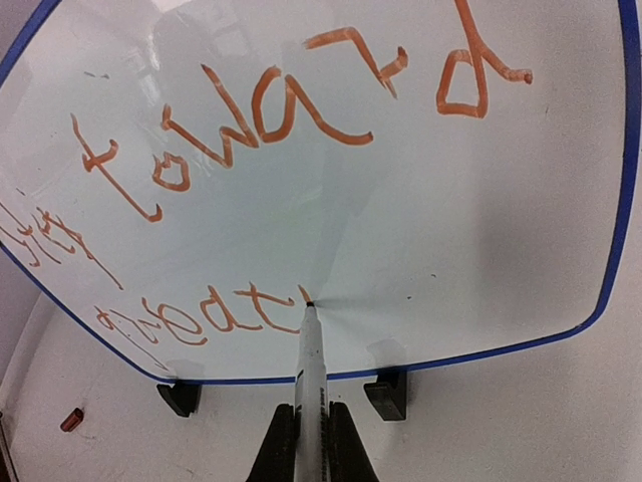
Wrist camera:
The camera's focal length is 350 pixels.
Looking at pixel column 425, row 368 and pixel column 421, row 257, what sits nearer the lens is pixel column 421, row 257.
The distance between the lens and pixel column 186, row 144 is 9.4 centimeters.
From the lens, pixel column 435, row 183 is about 9.2 centimeters away.
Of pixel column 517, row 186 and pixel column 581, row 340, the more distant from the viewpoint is pixel column 581, row 340.
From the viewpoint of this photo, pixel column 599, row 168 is 7.6 centimeters away.
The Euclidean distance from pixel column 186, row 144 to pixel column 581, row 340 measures 20.7 centimeters.
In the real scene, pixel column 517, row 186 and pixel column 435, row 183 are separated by 2.5 centimeters, point to point.
